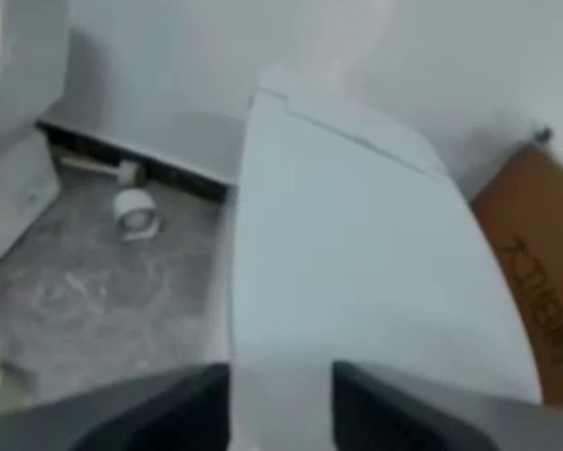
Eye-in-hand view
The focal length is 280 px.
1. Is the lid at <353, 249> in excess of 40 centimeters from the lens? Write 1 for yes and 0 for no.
0
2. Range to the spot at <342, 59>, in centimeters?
60.2 centimeters
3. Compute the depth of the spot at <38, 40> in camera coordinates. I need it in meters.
0.372 meters
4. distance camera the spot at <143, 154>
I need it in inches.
31.9 inches
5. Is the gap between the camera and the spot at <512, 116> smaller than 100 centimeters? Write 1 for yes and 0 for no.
1
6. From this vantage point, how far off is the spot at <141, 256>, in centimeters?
69.2 centimeters
